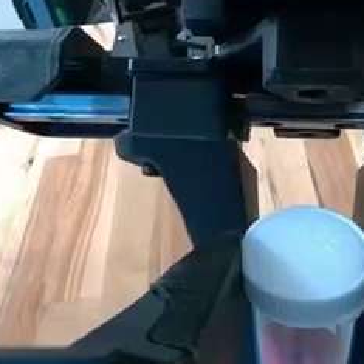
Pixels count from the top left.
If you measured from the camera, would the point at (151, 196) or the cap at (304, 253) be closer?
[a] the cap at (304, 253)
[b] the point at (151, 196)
a
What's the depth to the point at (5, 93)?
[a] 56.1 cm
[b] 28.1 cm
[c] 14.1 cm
c
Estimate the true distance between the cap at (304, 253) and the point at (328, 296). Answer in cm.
1.1 cm
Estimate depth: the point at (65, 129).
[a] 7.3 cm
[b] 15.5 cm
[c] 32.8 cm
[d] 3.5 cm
b
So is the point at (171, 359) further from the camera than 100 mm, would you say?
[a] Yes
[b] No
b
